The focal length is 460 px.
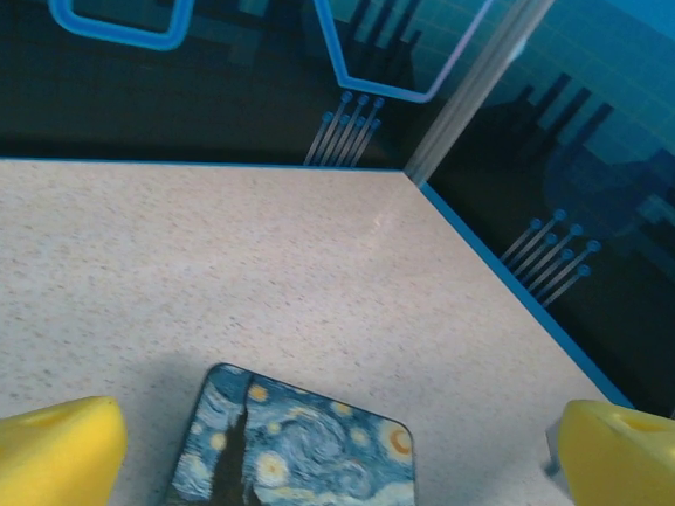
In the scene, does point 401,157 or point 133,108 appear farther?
point 401,157

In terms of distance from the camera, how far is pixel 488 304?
712 mm

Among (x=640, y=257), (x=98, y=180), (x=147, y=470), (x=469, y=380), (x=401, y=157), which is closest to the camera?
(x=147, y=470)

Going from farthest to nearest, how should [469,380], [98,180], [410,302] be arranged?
[410,302]
[469,380]
[98,180]

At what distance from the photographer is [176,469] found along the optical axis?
0.273 metres

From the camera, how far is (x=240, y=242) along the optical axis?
556mm

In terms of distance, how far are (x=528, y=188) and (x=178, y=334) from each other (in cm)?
64.6

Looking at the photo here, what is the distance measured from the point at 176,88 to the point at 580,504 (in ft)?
1.920

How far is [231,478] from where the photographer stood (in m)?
0.282

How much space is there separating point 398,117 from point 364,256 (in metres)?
0.311

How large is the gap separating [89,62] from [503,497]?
62.8 centimetres

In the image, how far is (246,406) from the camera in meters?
0.322

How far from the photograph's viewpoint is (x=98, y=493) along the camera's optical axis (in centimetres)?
8.5

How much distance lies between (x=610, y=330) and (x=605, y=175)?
0.804ft

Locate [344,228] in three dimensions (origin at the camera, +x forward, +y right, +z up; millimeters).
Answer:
(681, 10, 37)

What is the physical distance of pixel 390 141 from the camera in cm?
86.6

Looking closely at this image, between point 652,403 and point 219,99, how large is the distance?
77.5 centimetres

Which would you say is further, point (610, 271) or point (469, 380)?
point (610, 271)

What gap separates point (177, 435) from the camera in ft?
1.179

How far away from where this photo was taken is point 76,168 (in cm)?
51.9

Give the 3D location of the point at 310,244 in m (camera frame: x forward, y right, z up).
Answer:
(0.615, -0.036, 0.011)

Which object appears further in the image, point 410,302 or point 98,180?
point 410,302

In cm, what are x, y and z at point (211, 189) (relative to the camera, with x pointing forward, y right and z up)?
(60.4, -16.8, 8.4)
